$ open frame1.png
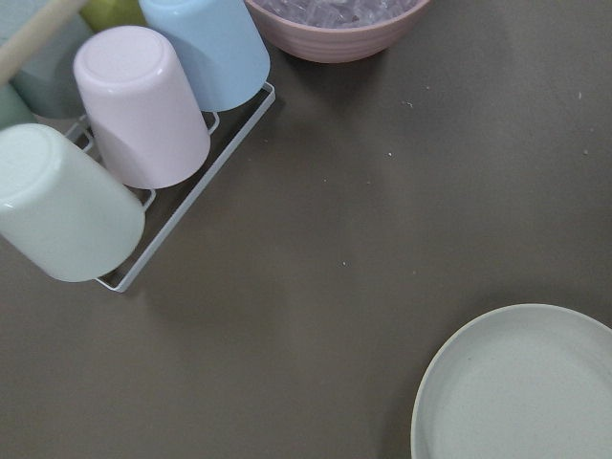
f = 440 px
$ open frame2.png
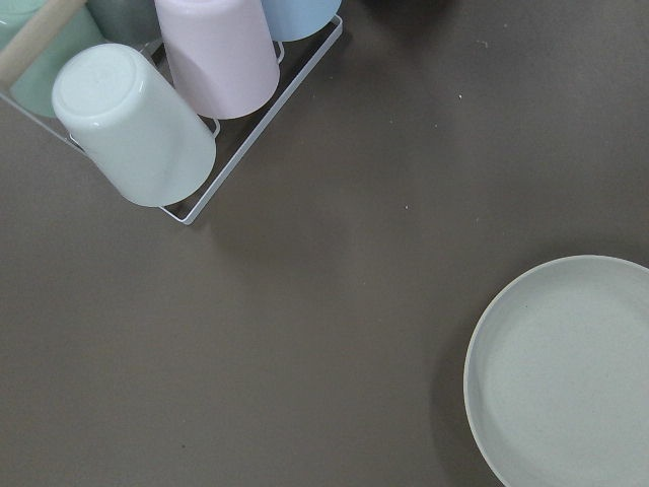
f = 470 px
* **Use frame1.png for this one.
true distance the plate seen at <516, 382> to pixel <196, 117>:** 12.4 in
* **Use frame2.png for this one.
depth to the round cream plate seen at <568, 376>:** 14.7 in
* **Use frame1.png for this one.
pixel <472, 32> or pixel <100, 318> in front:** pixel <100, 318>
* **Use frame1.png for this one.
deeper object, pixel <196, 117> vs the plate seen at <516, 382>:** the plate seen at <516, 382>
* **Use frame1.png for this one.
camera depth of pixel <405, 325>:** 14.4 in
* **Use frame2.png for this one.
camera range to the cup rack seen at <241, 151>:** 16.1 in
